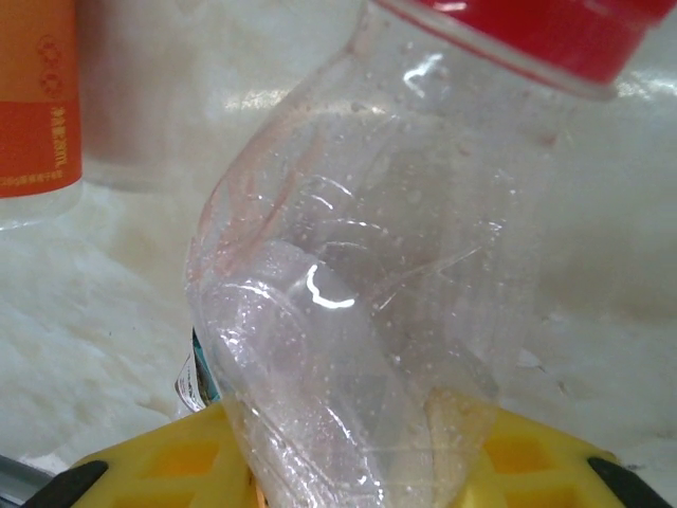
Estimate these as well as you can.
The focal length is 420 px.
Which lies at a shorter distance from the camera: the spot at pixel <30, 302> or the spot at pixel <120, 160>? the spot at pixel <120, 160>
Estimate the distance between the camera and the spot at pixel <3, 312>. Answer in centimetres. 20.8 cm
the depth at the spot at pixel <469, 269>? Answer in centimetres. 11.1 cm
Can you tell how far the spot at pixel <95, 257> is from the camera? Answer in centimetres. 16.6 cm
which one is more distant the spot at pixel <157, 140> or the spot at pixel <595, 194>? the spot at pixel <157, 140>
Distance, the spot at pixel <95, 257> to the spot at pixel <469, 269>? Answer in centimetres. 14.3 cm
